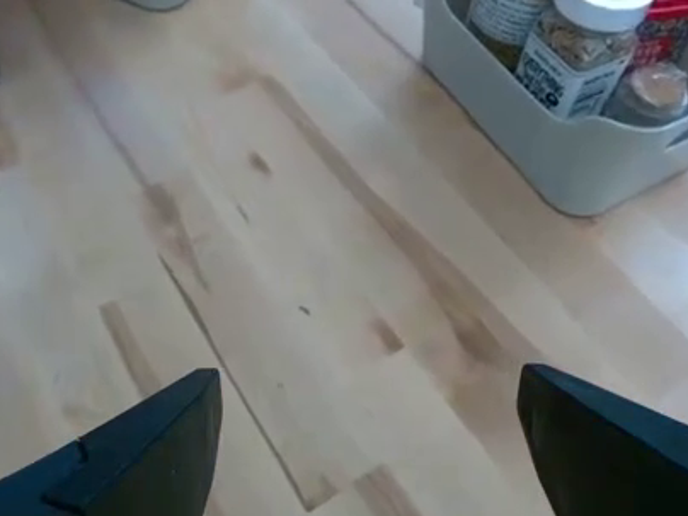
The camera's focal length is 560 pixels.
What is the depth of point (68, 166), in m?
0.357
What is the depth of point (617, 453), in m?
0.083
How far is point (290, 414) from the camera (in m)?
0.280
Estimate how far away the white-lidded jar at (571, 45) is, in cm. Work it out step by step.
True size ≈ 5.3 cm
Edge pixels: (533, 30), (626, 67)
Size in pixels = √((626 − 533)² + (67 − 30)²) = 100 px
Depth = focal length × true size ÷ size in pixels = 560 × 5.3 ÷ 100 = 29.7 cm
